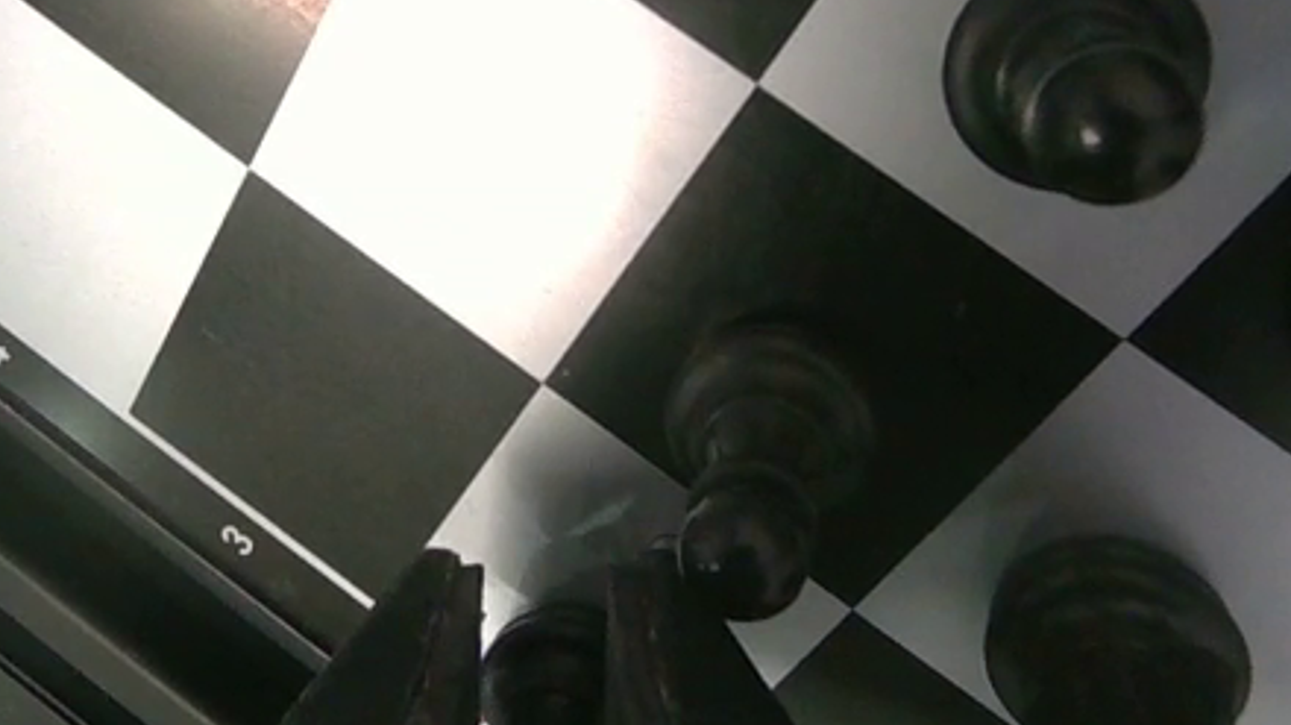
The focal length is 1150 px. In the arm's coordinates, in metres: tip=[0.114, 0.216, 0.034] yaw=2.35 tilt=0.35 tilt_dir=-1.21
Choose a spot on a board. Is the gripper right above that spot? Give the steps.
Board: at (482, 139)
Spot straight below the gripper: (580, 566)
Gap right in the picture: about -0.008 m
Gap up in the picture: about 0.039 m
Picture right, in the arm's axes = (cos(yaw), sin(yaw)) = (cos(2.35), sin(2.35)) = (-0.703, 0.711)
Picture up, in the arm's axes = (-sin(yaw), cos(yaw)) = (-0.711, -0.703)
Move = gap right * picture right + gap up * picture up = -0.008 * (-0.703, 0.711) + 0.039 * (-0.711, -0.703) = (-0.022, -0.033) m
Goal = tip + move = (0.114, 0.216) + (-0.022, -0.033) = (0.092, 0.183) m
Length of the move = sqrt((-0.022)^2 + (-0.033)^2) = 0.040 m
Lined up (within 0.02 m)? 0.040 >= 0.02, so no
